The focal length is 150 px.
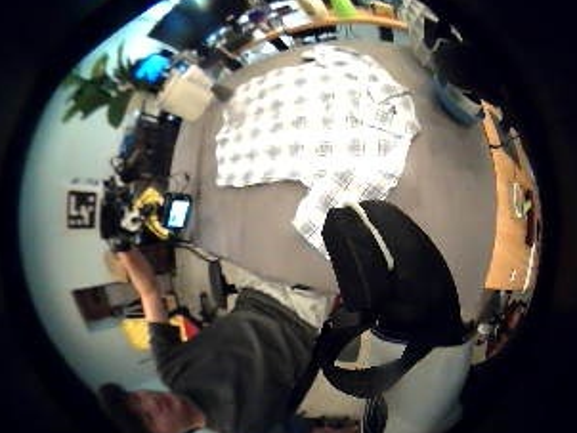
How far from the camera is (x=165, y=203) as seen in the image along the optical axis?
41.2 centimetres

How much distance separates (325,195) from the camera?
264 mm

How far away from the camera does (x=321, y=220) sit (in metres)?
0.27

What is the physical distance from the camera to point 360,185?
24.3 cm

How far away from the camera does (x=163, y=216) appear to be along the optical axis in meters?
0.42
